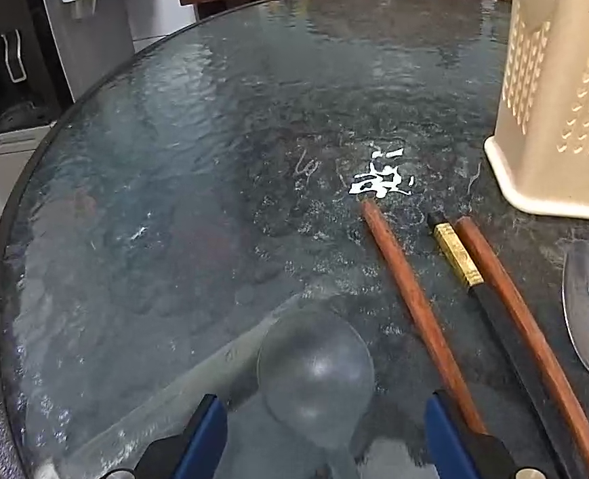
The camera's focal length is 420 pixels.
How far back from the lens is pixel column 577, row 361, in inches? Number only.
4.9

distance camera pixel column 62, row 108
Give it in inches. Number only.
26.4

please estimate depth for pixel column 257, row 66
Give it in inches. Number only.
12.5

How far is it from pixel column 109, row 130 over to pixel column 436, row 335, in inches? Number only.
10.1

Estimate depth: pixel column 436, row 335. Give it in inches. Number only.
5.2

